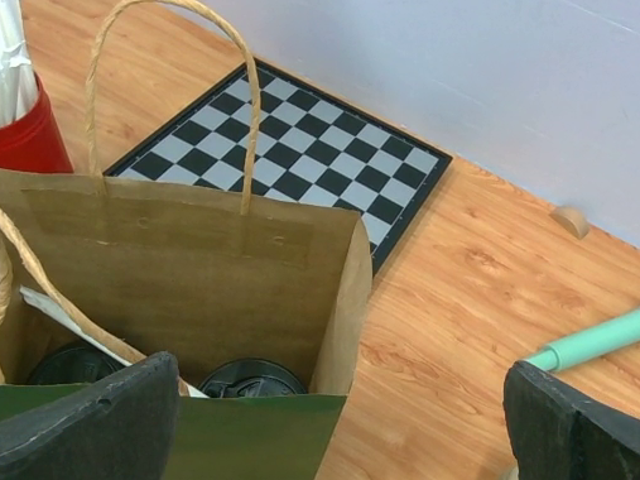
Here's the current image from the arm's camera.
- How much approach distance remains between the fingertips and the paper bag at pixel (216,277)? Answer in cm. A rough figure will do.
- Approximately 15 centimetres.
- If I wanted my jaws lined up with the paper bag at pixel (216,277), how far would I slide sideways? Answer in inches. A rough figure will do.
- Should be 3 inches left.
